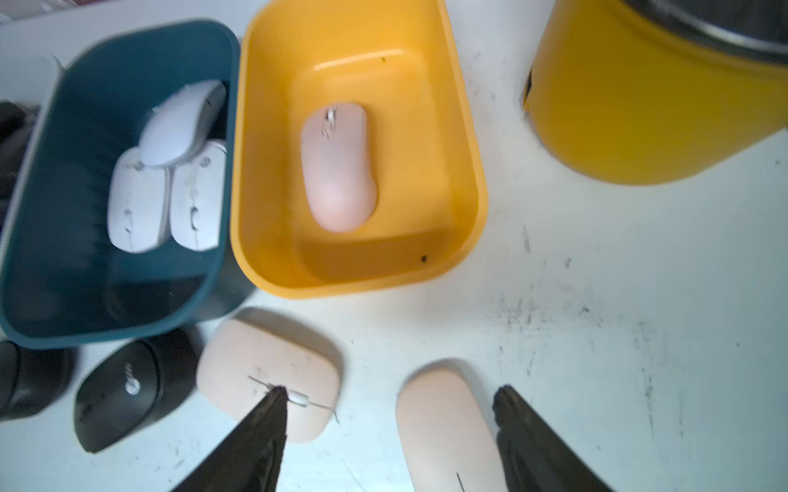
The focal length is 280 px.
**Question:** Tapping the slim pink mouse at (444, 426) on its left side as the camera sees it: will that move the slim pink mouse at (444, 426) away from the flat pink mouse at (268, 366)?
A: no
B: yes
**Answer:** B

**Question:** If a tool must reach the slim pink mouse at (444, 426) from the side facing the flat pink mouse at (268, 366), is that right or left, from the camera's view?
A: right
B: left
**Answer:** B

